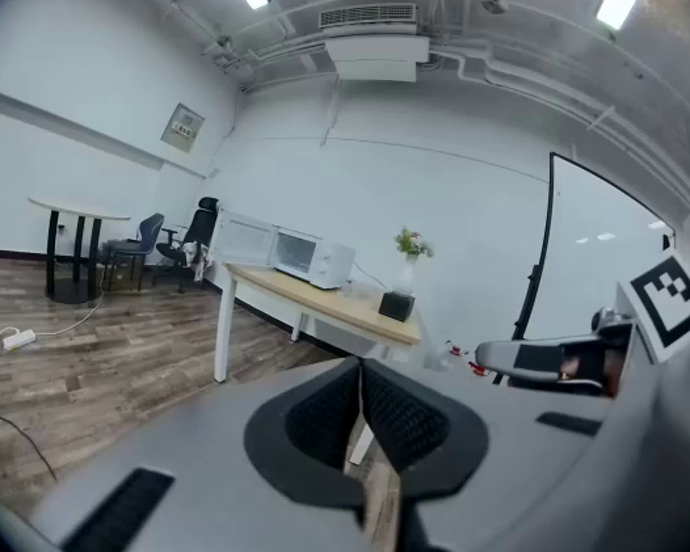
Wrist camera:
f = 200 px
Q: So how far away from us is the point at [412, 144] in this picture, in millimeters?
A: 1648 mm
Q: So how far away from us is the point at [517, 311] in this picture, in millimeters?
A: 1350 mm
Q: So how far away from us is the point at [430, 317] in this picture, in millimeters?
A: 1591 mm
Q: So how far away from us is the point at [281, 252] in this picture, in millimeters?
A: 1262 mm
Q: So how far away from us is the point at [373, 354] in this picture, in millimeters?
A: 1781 mm
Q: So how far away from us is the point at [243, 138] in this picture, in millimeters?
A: 2392 mm
